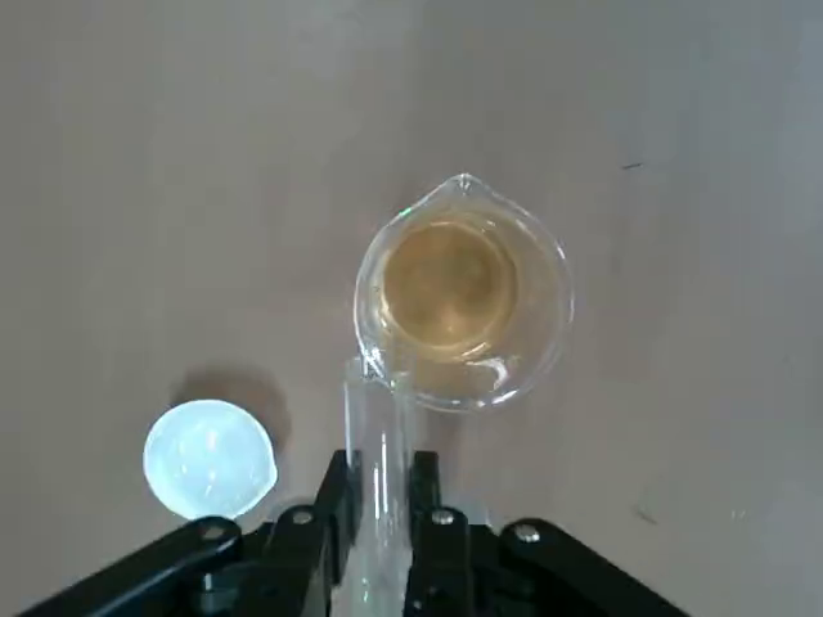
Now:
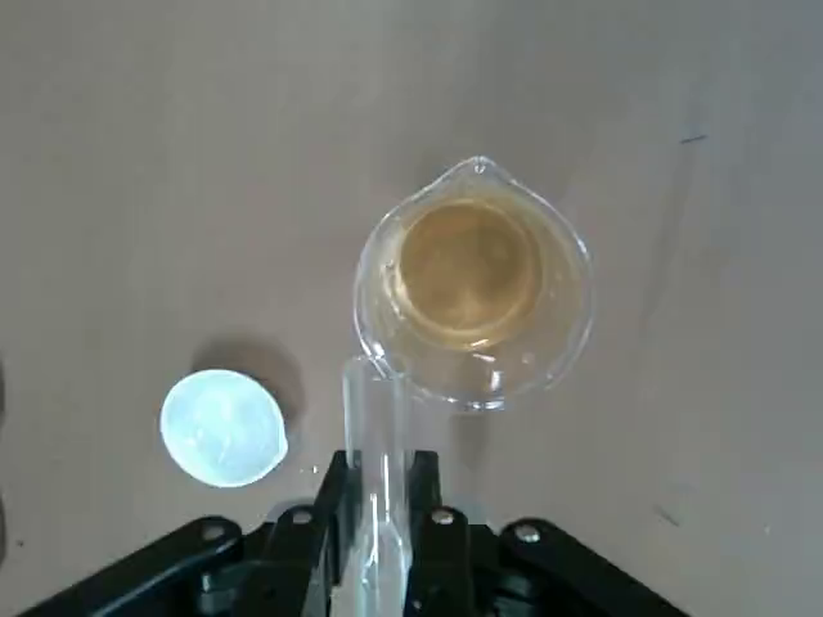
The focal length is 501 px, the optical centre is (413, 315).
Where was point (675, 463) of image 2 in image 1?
[649, 462]
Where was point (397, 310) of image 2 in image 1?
[385, 325]
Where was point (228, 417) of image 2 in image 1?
[214, 448]
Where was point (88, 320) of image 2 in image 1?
[62, 359]
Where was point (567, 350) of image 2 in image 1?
[542, 360]
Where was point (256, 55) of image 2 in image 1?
[236, 95]
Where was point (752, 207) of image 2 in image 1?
[694, 220]
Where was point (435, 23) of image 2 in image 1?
[404, 65]
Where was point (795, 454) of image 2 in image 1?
[753, 444]
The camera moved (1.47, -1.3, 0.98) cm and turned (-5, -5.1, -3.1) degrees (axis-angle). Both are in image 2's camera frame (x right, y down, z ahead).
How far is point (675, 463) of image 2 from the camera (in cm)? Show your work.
Match in image 1: (649, 462)
Lens distortion: small
Corrected for the turn = (649, 462) rotated by (5, 5.1, 3.1) degrees = (692, 435)
Disparity in y = 435 - 463 = -28 px
Pixels from centre = 435 - 315 = 120 px
Depth = (focal length × move down - pixels from centre × move ahead) / disparity = (501 × (-1.3) - 120 × 0.98) / (-28) = (-651.3 - 117.6) / (-28) = -768.9 / (-28) = 27.5 cm
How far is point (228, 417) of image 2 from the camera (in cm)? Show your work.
Match in image 1: (214, 448)
Lens distortion: small
Corrected for the turn = (214, 448) rotated by (5, 5.1, 3.1) degrees = (262, 390)
Disparity in x = 262 - 228 = 34 px
Pixels from centre = 262 - 413 = -151 px
Depth = (focal length × move right - pixels from centre × move ahead) / disparity = (501 × 1.47 - (-151) × 0.98) / 34 = (736.47 - (-147.98)) / 34 = 884.45 / 34 = 26.0 cm
